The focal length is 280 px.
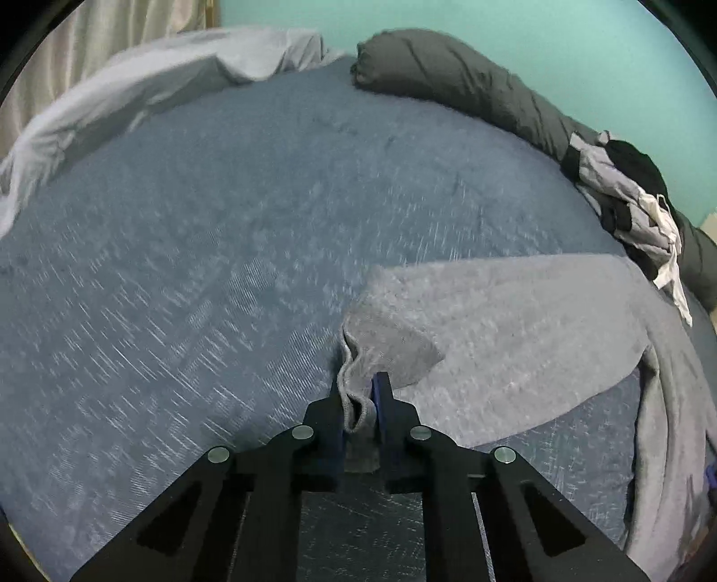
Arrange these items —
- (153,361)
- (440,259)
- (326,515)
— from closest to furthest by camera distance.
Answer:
(326,515)
(153,361)
(440,259)

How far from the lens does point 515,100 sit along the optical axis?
19.49 inches

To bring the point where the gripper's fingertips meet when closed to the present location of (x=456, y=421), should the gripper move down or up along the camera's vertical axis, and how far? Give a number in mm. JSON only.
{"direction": "down", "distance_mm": 35}

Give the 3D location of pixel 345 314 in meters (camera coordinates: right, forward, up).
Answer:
(-0.008, 0.176, -0.005)

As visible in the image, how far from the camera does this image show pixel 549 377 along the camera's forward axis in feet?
0.570

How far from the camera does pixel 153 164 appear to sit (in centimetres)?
25.4

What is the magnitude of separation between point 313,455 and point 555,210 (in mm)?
514

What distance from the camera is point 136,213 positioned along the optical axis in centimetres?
20.5

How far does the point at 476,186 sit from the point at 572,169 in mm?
507

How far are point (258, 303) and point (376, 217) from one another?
0.130 metres

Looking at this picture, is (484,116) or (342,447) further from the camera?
(484,116)

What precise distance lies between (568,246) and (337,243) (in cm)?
34.4

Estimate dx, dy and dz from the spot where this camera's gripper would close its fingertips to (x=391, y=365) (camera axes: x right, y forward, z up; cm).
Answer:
(1.9, 2.0, 0.1)

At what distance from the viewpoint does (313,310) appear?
0.179 m

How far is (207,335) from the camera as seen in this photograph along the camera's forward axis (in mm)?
159

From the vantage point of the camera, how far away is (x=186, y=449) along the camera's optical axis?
0.118 m

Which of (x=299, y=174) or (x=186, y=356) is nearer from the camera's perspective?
(x=186, y=356)

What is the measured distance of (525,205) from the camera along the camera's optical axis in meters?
0.344

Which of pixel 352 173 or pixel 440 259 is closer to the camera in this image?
pixel 440 259

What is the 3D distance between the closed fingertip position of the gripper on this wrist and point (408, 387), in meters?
0.041

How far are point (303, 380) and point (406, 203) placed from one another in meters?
0.196

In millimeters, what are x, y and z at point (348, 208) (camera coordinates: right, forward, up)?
(-9, 239, 87)

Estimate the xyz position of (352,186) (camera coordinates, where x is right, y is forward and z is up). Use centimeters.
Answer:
(-0.6, 25.9, 11.9)

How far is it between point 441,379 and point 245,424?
0.119 meters

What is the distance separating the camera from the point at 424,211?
0.259 metres

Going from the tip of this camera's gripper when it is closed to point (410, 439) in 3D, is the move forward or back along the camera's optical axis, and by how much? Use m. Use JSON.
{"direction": "back", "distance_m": 0.055}

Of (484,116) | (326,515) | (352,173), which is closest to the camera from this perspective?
(326,515)
